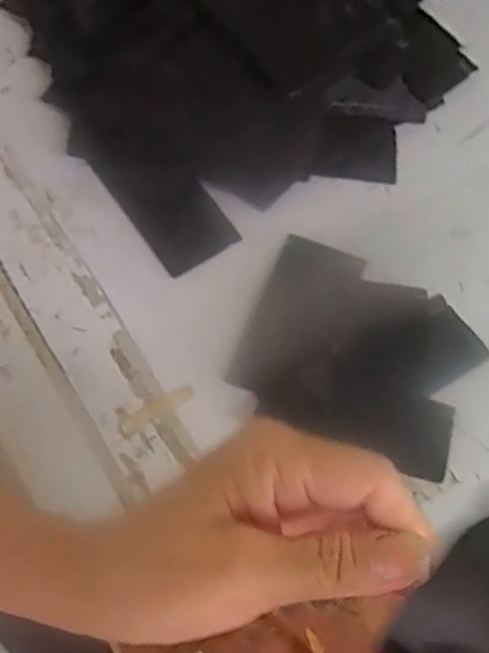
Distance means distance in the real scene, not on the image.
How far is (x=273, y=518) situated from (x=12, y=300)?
0.295 meters

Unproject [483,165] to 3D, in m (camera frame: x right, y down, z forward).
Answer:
(0.170, -0.109, 0.489)

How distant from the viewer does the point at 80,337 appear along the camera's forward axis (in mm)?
412

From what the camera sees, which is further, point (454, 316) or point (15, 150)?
point (15, 150)

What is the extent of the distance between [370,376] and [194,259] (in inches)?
5.48

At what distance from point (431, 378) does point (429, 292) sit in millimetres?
64

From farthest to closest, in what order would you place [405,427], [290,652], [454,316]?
[454,316]
[405,427]
[290,652]

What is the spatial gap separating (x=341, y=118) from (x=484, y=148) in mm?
110

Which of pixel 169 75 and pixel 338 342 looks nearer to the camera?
pixel 338 342

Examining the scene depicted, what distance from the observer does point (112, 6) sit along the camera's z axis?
479 mm

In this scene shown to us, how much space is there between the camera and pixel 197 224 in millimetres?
447

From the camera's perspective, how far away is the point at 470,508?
1.240 feet

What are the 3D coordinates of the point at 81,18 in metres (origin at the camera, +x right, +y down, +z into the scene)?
(-0.112, -0.204, 0.490)

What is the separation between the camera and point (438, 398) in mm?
393

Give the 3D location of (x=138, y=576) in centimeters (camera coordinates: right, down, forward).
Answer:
(-3.1, 7.3, 17.8)

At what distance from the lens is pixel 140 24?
476mm

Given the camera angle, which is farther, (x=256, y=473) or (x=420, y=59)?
(x=420, y=59)

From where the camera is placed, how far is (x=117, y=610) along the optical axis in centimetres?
17.9

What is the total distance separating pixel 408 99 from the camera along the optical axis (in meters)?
0.492

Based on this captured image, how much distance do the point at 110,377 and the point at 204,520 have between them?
237 mm

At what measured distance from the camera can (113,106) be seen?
465 millimetres

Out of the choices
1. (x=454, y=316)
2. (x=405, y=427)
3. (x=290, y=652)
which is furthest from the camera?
(x=454, y=316)

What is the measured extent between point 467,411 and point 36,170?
12.82 inches
